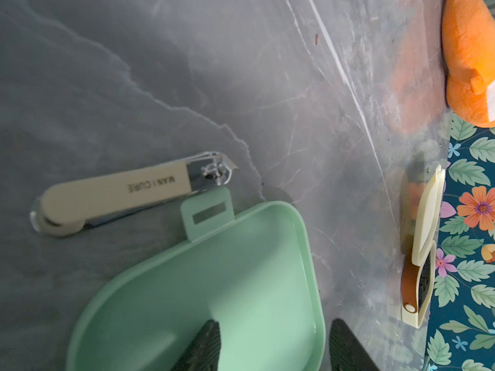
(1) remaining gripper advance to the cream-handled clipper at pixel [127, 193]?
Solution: 0.005 meters.
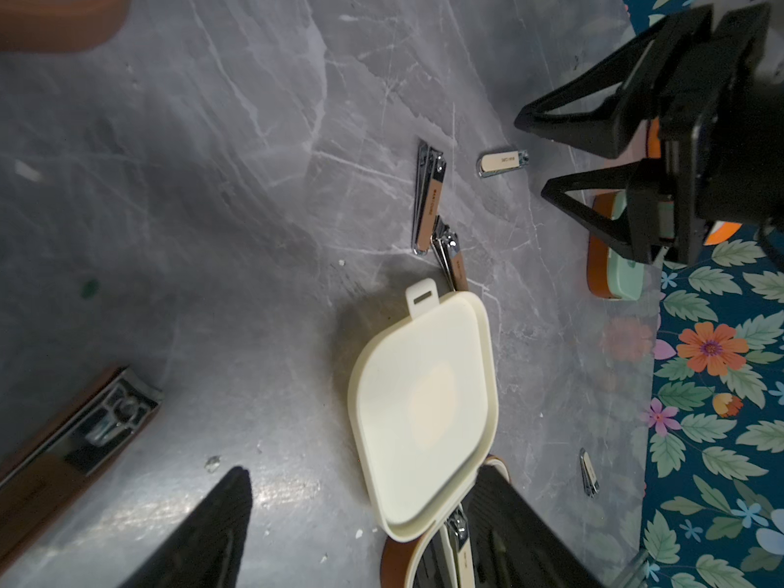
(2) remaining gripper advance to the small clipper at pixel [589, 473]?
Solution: 0.187 meters.
